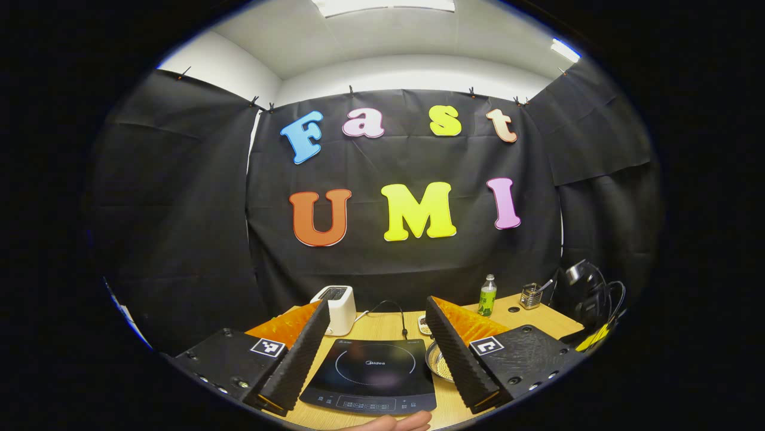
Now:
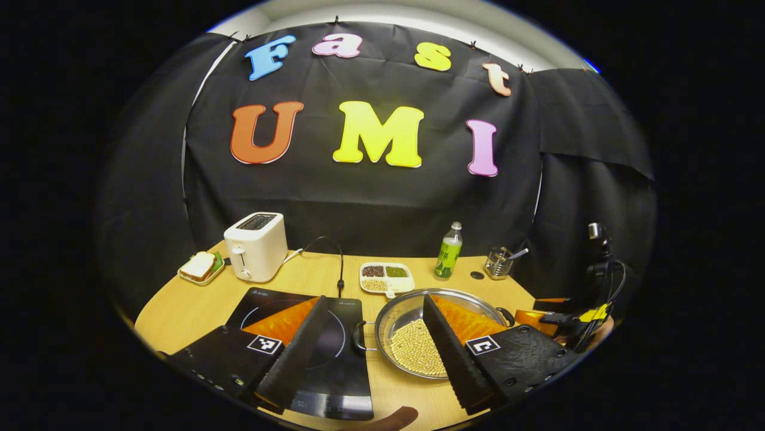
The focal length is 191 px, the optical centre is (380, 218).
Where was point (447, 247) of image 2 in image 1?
[485, 294]
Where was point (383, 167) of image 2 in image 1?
[426, 240]
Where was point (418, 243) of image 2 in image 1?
[463, 295]
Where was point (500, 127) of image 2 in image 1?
[515, 176]
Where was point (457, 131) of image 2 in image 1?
[481, 194]
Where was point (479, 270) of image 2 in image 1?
[515, 305]
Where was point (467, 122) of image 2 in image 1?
[487, 183]
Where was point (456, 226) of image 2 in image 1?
[490, 277]
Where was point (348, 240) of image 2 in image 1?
[405, 301]
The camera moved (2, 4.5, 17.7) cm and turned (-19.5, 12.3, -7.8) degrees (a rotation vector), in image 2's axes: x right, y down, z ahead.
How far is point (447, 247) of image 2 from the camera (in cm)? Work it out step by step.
Match in image 1: (485, 294)
Lens distortion: too large to triangulate
Depth by eye ≈ 52.1 cm
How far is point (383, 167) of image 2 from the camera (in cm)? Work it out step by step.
Match in image 1: (426, 240)
Lens distortion: too large to triangulate
Depth by eye ≈ 72.1 cm
